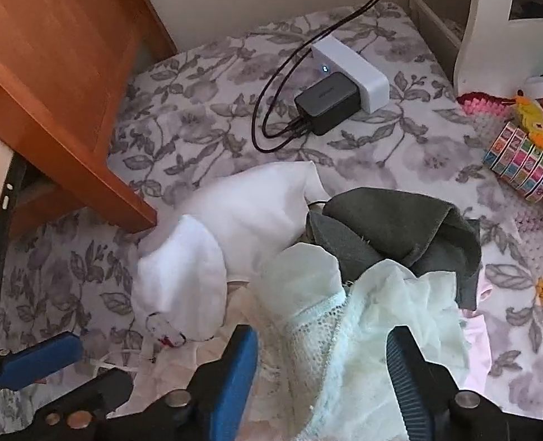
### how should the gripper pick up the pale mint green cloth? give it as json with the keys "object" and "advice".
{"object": "pale mint green cloth", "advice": "pinch a raised fold gently and lift slowly so the other cloths don't come along"}

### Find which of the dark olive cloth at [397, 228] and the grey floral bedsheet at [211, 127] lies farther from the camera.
The grey floral bedsheet.

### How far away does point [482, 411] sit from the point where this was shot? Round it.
About 6 cm.

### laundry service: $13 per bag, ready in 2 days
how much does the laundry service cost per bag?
$13 per bag

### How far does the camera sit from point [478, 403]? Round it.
About 7 cm.

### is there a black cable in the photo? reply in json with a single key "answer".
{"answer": "yes"}

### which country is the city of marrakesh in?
marrakesh is in morocco.

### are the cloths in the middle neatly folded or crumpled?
they're crumpled up in a loose pile.

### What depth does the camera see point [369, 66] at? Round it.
About 35 cm.

